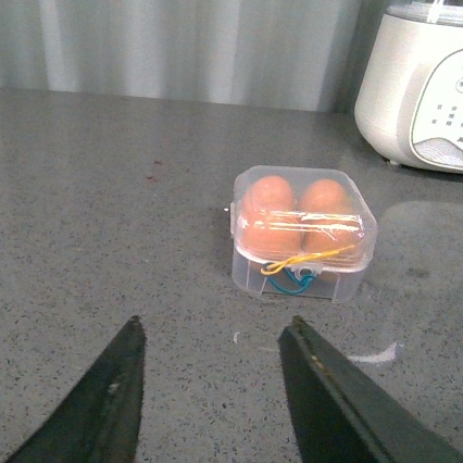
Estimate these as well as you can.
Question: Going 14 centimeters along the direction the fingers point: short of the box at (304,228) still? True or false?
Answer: True

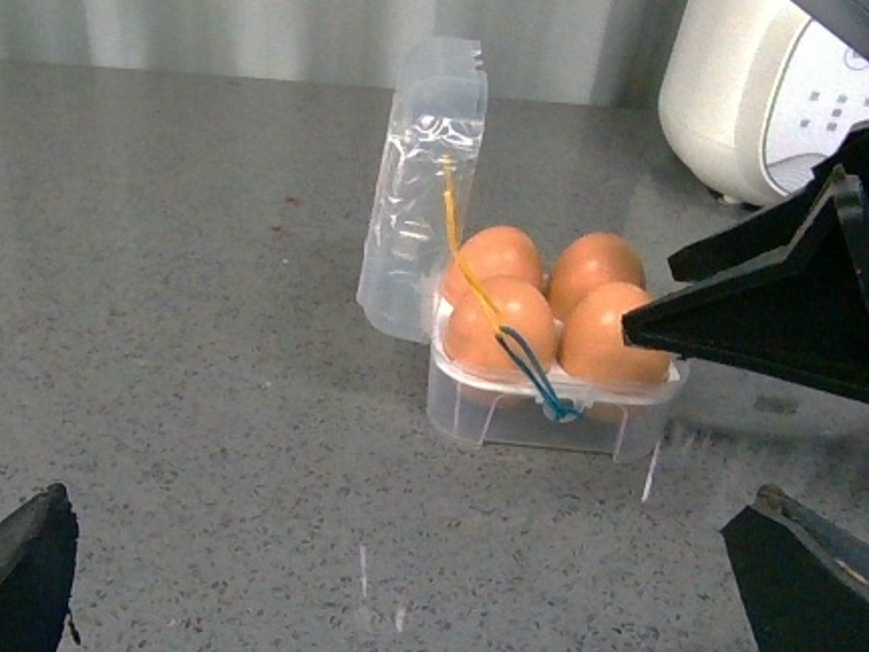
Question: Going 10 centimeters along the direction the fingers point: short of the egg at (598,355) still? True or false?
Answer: True

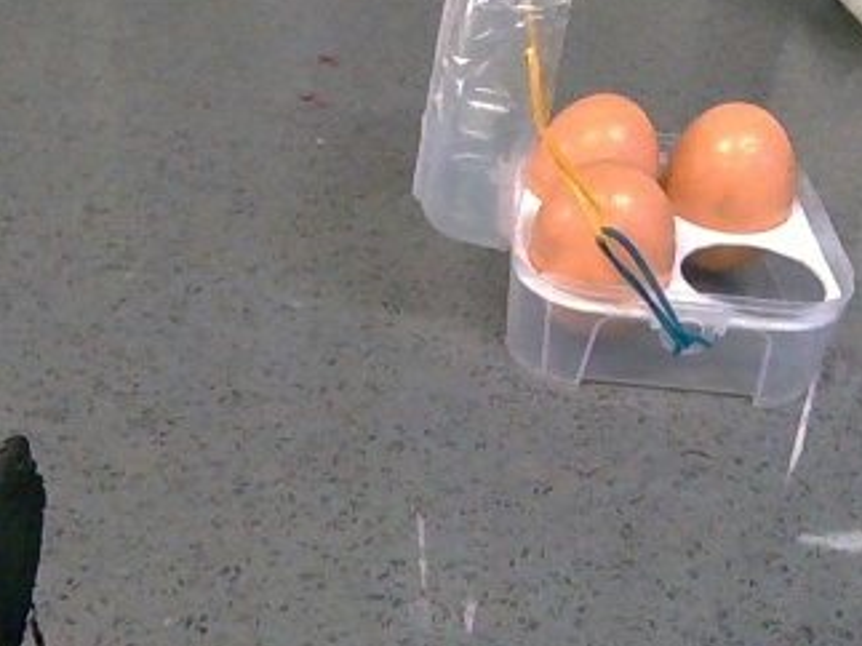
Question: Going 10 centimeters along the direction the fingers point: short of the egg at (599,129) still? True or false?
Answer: True

